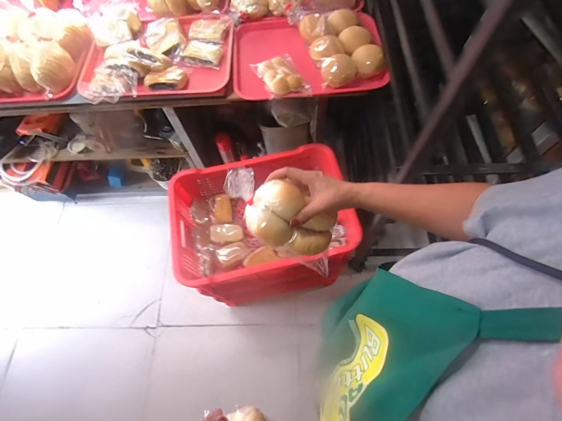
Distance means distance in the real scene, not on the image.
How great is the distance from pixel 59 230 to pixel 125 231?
1.102 feet

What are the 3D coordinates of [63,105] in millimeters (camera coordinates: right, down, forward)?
(-578, -280, 766)

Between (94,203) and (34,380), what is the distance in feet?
2.529

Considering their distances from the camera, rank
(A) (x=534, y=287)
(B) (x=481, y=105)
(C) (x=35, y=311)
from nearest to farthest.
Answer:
(A) (x=534, y=287), (B) (x=481, y=105), (C) (x=35, y=311)

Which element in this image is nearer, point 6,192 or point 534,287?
point 534,287

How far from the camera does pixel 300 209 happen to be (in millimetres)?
445

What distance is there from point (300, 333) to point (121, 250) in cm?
95.4

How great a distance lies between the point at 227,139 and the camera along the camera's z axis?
3.806 ft

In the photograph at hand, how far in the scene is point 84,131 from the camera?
1.138 meters

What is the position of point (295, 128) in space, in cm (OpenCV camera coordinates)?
(5.4, -31.4, 110.1)

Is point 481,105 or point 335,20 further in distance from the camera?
point 481,105

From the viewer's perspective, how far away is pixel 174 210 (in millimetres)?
872

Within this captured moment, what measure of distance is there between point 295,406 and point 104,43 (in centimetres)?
136.9

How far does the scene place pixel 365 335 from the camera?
0.306 m

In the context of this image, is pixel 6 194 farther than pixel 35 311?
Yes

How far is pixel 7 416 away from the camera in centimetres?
103.6

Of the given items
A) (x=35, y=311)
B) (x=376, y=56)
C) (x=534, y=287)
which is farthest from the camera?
(x=35, y=311)

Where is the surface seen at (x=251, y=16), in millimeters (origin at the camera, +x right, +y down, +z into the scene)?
(-84, -557, 829)

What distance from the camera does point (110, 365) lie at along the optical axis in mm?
1157

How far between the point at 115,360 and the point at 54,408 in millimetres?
234

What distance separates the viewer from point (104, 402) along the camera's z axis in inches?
43.40

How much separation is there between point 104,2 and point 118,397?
134.3 centimetres

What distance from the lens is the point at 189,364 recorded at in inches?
45.28
